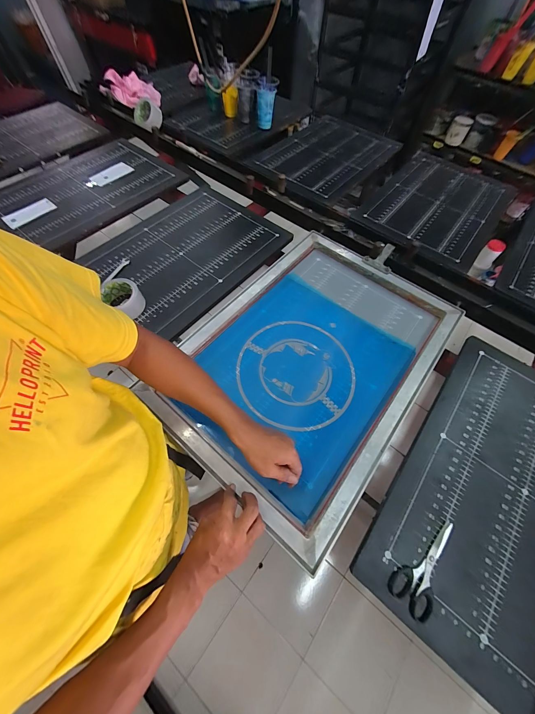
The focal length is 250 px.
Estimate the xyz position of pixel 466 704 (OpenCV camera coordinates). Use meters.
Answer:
(0.731, 1.270, 0.941)

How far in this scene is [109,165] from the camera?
98.9 centimetres

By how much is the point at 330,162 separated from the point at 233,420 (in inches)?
44.61

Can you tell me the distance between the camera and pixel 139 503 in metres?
0.28

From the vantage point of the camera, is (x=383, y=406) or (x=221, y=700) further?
(x=221, y=700)

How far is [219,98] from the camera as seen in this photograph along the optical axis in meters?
1.12

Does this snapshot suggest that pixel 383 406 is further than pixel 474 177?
No

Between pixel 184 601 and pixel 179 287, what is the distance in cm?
62.7

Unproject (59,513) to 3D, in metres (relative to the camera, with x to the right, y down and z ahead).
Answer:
(-0.169, 0.127, 0.207)

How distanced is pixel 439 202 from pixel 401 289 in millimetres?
516

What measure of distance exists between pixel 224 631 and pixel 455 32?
361.4 centimetres

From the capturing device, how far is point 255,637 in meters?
1.03

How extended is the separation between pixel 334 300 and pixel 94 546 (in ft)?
2.12

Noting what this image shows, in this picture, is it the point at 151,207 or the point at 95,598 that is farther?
the point at 151,207

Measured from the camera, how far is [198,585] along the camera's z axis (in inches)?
13.76

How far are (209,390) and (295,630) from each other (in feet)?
4.14

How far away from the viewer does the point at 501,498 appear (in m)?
0.47

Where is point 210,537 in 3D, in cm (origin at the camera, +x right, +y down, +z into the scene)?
(-8.1, 25.4, 36.0)

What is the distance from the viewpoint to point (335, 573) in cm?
114.5

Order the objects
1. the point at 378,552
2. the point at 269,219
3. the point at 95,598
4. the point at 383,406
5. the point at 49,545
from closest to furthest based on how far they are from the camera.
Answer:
1. the point at 49,545
2. the point at 95,598
3. the point at 378,552
4. the point at 383,406
5. the point at 269,219

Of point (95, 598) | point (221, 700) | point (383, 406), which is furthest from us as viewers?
point (221, 700)

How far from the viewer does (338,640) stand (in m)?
1.04

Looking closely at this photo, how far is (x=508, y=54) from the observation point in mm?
1268
